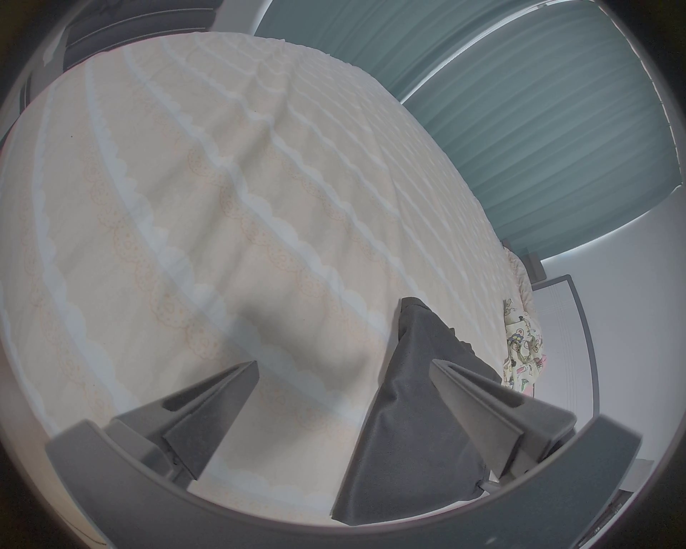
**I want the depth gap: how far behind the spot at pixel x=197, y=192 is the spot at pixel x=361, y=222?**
9.3 cm

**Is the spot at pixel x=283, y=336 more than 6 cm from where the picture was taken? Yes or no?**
yes

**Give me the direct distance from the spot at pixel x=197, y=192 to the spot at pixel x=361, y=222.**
15.5 cm

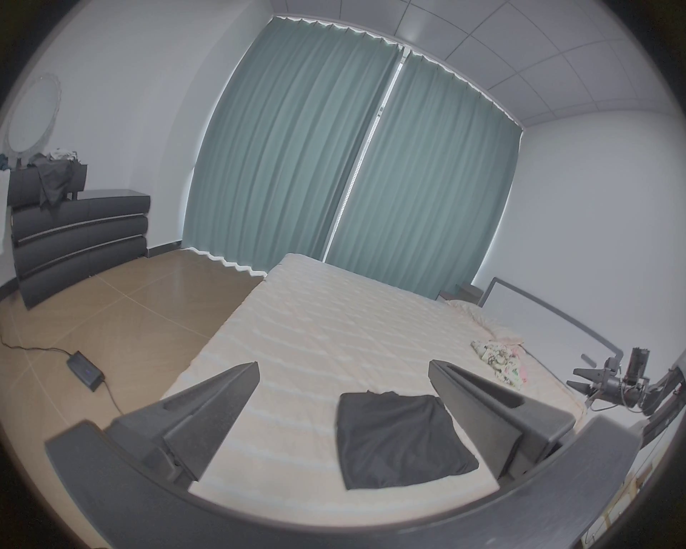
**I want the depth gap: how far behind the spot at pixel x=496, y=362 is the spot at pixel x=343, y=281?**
49.6 cm

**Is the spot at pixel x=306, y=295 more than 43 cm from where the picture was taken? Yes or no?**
yes

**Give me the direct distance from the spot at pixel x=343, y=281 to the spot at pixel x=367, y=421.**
94.2 cm

